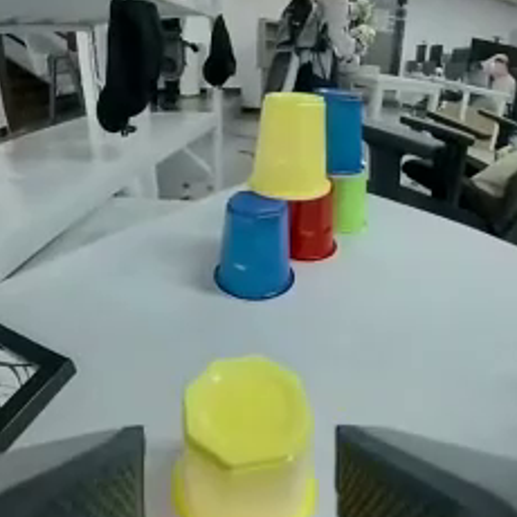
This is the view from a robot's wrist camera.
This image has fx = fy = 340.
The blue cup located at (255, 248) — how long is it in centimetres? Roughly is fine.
About 9 cm.

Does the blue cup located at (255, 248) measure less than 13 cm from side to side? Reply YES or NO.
YES.

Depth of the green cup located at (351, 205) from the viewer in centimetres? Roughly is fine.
About 37 cm.

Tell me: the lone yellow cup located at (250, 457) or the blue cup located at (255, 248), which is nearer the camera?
The lone yellow cup.

